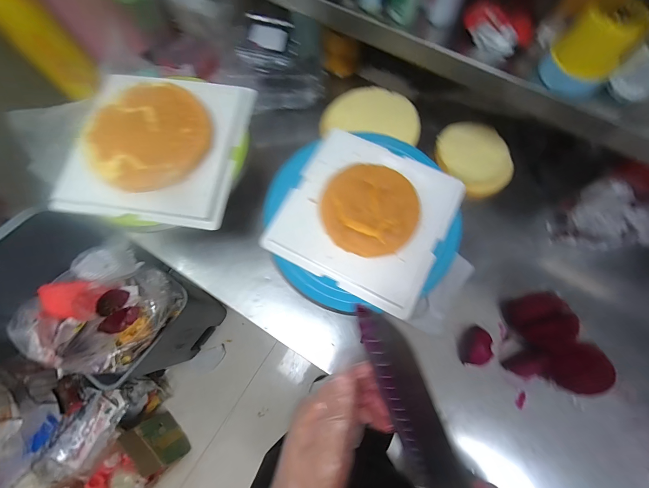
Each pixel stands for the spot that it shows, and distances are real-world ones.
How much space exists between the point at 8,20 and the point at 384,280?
792mm

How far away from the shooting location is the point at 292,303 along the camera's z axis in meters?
0.547

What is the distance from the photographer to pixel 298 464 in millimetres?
209

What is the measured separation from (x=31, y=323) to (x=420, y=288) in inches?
34.35

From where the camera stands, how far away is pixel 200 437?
1186 mm

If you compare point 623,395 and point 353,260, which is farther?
point 623,395

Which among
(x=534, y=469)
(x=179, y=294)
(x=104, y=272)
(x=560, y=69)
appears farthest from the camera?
(x=179, y=294)

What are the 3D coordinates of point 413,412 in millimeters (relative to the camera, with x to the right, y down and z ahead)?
(67, 128, 218)

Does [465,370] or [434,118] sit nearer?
[465,370]

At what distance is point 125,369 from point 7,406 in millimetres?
228

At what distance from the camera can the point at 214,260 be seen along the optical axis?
0.569 metres

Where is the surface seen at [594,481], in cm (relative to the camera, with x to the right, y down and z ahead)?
(42.8, 37.5, 45.4)

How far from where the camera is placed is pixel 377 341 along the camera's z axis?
0.666ft

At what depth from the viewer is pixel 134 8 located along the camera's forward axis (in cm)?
64.1

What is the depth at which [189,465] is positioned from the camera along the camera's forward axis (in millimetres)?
1149

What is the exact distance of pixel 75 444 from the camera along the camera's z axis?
0.880 meters

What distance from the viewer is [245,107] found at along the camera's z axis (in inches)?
19.83

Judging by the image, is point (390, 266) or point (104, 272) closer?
point (390, 266)

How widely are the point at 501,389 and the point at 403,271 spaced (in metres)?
0.299

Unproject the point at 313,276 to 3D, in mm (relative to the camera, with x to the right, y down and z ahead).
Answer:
(-16, 48, 416)

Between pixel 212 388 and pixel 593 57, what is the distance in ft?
4.851

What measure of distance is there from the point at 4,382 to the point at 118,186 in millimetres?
657

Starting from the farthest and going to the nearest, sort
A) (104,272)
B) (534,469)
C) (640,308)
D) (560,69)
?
(104,272), (640,308), (534,469), (560,69)
